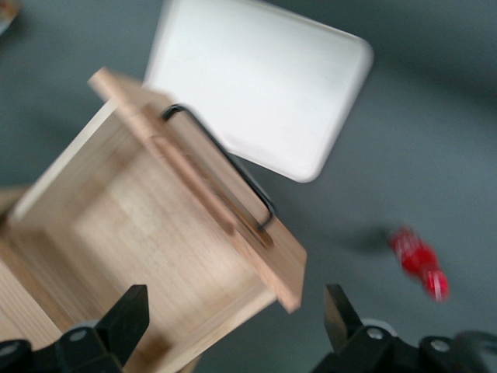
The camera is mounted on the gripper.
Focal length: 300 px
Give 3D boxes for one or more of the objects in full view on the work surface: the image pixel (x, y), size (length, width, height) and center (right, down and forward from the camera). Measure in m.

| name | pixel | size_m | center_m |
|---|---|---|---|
| red bottle | [417, 258] | [0.053, 0.049, 0.183] | [0.256, 0.102, 0.463] |

